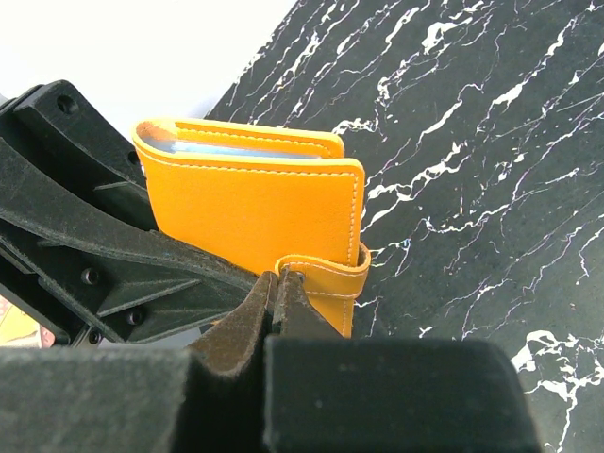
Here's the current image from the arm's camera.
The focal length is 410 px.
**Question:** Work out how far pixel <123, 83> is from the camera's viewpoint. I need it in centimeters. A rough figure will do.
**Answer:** 65 cm

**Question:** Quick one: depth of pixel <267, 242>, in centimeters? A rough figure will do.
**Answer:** 15 cm

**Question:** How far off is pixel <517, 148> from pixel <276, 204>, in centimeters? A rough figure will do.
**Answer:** 34 cm

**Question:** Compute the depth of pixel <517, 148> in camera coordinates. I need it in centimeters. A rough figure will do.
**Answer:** 38 cm

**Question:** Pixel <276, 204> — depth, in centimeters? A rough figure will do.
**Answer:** 13 cm

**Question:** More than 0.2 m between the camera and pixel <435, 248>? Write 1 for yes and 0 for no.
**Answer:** 1

